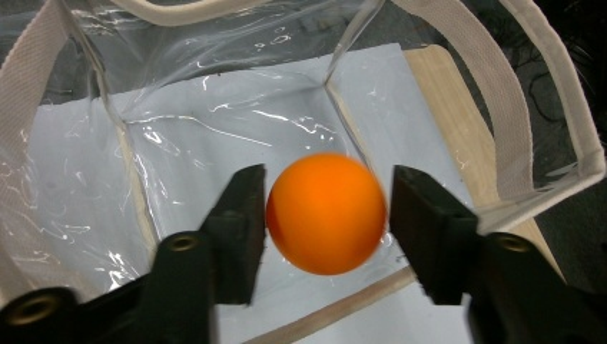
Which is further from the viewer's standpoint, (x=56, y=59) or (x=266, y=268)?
(x=266, y=268)

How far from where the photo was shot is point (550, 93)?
4.438 feet

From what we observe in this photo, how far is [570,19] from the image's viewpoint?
1343 mm

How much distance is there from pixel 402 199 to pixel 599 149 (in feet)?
0.454

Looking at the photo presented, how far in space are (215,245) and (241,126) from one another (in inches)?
11.05

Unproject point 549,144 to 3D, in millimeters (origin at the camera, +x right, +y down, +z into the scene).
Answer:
(1012, -113, 1270)

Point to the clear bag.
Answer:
[215, 113]

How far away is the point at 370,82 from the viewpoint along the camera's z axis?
0.393m

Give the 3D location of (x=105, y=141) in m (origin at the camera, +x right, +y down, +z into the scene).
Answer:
(-0.195, -0.030, 0.306)

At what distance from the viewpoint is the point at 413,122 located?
39.1 centimetres

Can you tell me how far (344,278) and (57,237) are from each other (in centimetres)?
26.8

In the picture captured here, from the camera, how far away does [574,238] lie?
45.58 inches

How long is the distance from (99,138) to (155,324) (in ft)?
1.042

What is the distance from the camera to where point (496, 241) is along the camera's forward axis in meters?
0.067

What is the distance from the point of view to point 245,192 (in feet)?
0.272

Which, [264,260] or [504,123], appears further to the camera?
[264,260]

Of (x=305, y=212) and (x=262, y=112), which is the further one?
(x=262, y=112)

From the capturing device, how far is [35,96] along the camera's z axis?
15.8 centimetres
